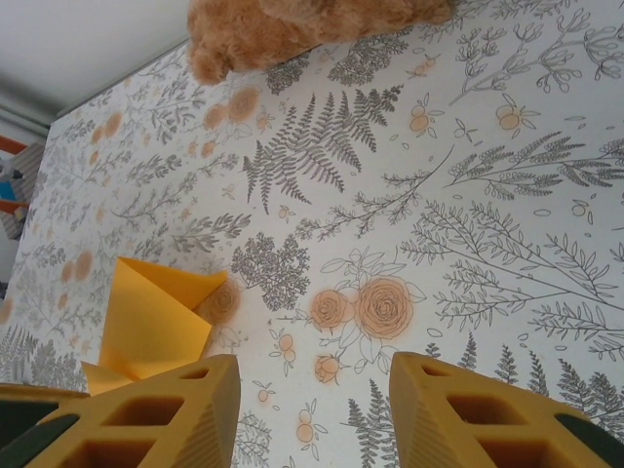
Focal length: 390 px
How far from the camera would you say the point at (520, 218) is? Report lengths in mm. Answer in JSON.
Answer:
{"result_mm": 215}
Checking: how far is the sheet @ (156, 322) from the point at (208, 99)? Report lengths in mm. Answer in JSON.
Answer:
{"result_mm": 244}
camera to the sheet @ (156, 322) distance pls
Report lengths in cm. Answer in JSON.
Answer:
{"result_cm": 32}
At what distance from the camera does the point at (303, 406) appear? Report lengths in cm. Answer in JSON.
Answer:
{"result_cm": 26}
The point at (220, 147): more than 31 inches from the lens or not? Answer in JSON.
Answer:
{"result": false}
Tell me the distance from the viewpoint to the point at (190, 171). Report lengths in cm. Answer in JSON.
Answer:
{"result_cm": 40}
